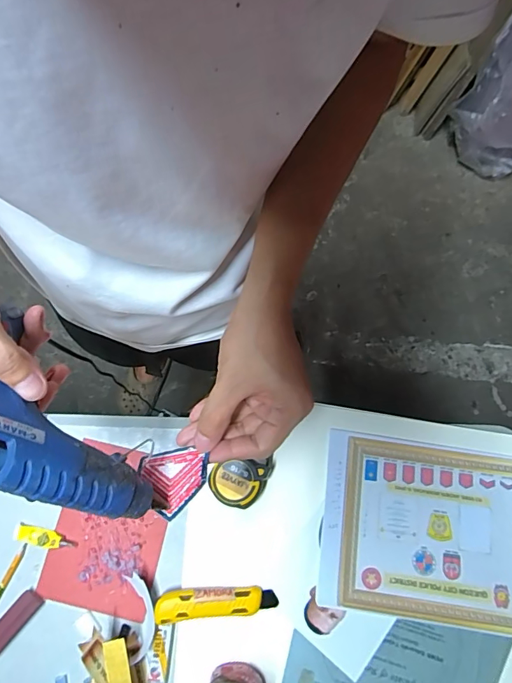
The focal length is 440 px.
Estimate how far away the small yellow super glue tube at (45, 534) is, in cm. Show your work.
Edge pixels: (14, 529), (76, 545)
Physical span parallel to the image plane: about 8.1 cm
Span in pixels = sqrt((76 - 14)^2 + (545 - 529)^2) = 64 px
Depth = focal length * physical span / span in pixels = 440 * 8.1 / 64 = 55.7 cm
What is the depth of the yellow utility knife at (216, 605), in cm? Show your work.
Edge pixels: (153, 610), (277, 597)
Physical span parallel to the image plane: about 15.1 cm
Span in pixels = sqrt((277 - 153)^2 + (610 - 597)^2) = 125 px
Depth = focal length * physical span / span in pixels = 440 * 15.1 / 125 = 53.2 cm
